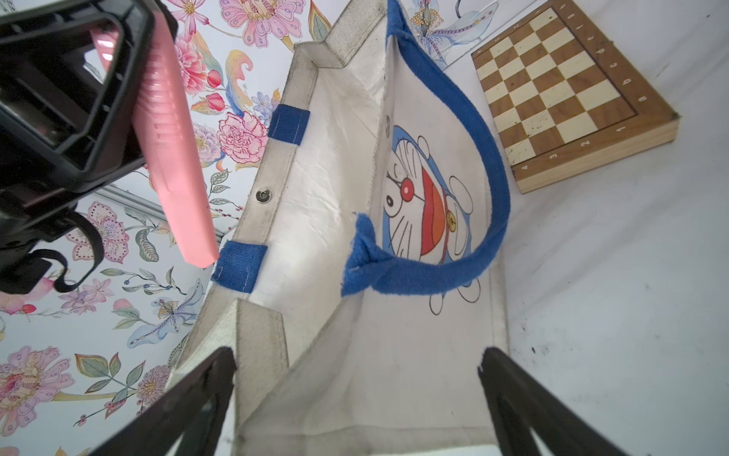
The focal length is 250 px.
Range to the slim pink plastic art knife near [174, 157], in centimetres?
14.6 centimetres

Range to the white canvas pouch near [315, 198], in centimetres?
26.9 centimetres

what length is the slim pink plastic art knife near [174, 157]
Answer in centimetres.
11.8 centimetres

